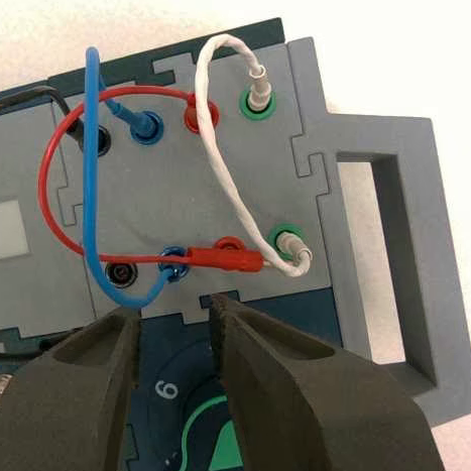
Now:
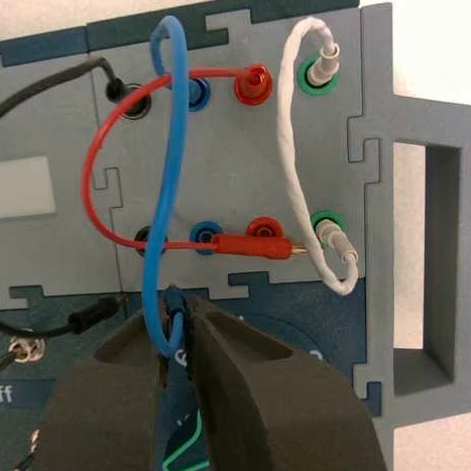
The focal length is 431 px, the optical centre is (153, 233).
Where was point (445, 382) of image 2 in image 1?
[430, 387]
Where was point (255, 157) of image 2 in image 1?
[211, 181]
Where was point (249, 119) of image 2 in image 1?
[201, 147]
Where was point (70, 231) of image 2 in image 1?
[42, 269]
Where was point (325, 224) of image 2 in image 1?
[284, 235]
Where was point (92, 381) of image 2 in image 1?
on the gripper
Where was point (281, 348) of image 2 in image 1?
on the gripper
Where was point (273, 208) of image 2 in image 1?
[234, 227]
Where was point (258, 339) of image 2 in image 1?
on the gripper
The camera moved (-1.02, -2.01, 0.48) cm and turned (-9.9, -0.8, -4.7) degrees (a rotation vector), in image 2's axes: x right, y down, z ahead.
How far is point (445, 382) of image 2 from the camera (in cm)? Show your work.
Same point in image 1: (430, 387)
Lens distortion: small
Corrected for the turn = (430, 387) rotated by (9.9, 0.8, 4.7) degrees = (415, 329)
Disparity in y = 329 − 382 = -53 px
Pixels from centre = 329 − 233 = 96 px
Depth = (focal length × move down − pixels from centre × move ahead) / disparity = (431 × (-2.01) − 96 × 0.48) / (-53) = (-866.31 − 46.08) / (-53) = -912.39 / (-53) = 17.2 cm
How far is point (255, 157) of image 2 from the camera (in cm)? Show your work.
Same point in image 1: (211, 181)
Lens distortion: small
Corrected for the turn = (211, 181) rotated by (9.9, 0.8, 4.7) degrees = (227, 108)
Disparity in y = 108 − 157 = -49 px
Pixels from centre = 108 − 233 = -125 px
Depth = (focal length × move down − pixels from centre × move ahead) / disparity = (431 × (-2.01) − (-125) × 0.48) / (-49) = (-866.31 − (-60)) / (-49) = -806.31 / (-49) = 16.5 cm
